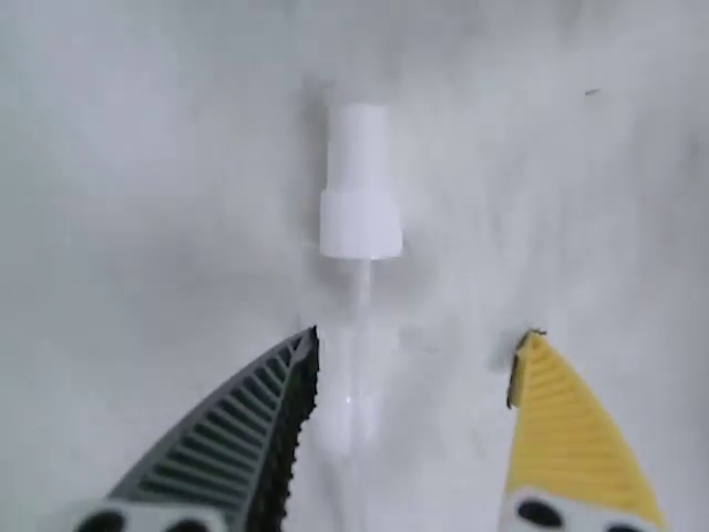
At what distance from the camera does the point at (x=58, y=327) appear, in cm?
16.7 cm
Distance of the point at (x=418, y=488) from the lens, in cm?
18.1 cm
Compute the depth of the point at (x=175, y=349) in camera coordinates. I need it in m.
0.167 m
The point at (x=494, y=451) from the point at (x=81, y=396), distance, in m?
0.145 m
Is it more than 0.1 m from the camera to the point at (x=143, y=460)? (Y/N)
N
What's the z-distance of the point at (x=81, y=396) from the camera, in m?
0.175 m
